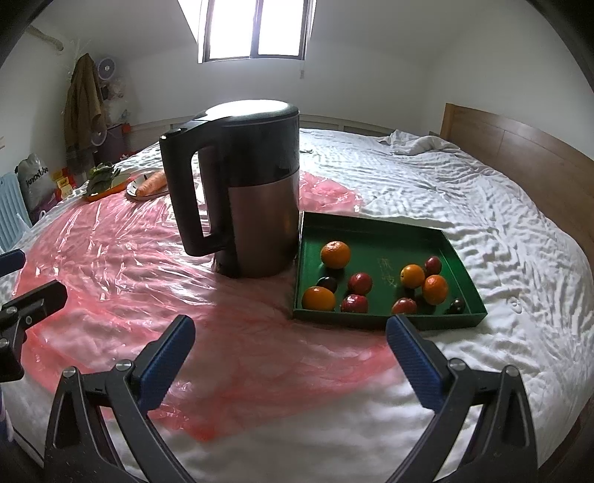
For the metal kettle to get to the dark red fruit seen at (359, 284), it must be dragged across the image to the right.
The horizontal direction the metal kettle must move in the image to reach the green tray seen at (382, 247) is right.
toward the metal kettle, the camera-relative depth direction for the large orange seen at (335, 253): closer
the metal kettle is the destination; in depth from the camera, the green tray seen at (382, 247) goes closer
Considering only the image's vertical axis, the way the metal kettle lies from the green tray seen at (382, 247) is up.
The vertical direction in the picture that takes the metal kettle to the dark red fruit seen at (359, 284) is down.
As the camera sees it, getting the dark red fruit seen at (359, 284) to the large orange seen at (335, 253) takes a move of 2.9 cm to the left, 4.0 cm up and 3.0 cm forward.
